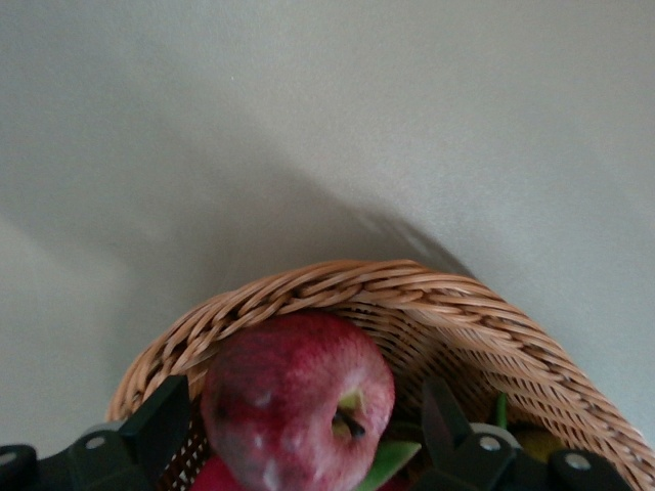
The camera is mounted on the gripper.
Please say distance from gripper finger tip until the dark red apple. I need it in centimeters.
3
